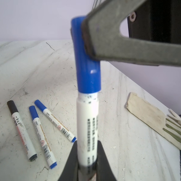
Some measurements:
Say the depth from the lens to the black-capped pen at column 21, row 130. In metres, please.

around 0.205 metres

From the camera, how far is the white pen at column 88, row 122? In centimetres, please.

around 5.9 centimetres

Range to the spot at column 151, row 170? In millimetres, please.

around 271 millimetres

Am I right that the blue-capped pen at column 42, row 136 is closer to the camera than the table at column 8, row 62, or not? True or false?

true

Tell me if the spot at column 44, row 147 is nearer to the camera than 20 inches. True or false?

true

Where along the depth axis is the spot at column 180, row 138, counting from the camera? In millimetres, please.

around 385 millimetres

